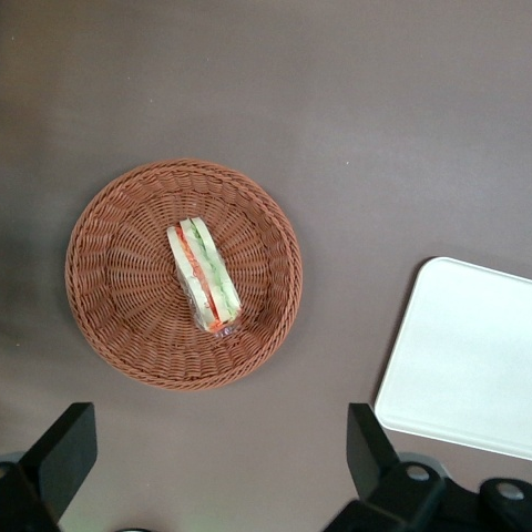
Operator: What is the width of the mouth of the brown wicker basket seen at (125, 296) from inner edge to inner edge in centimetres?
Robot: 26.7
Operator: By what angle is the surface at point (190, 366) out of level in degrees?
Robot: 48
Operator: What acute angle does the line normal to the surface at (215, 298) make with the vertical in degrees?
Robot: 41
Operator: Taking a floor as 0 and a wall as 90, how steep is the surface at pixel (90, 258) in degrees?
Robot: 57
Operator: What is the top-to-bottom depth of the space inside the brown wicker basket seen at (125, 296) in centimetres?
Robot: 4.8
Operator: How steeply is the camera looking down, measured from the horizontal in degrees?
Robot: 80
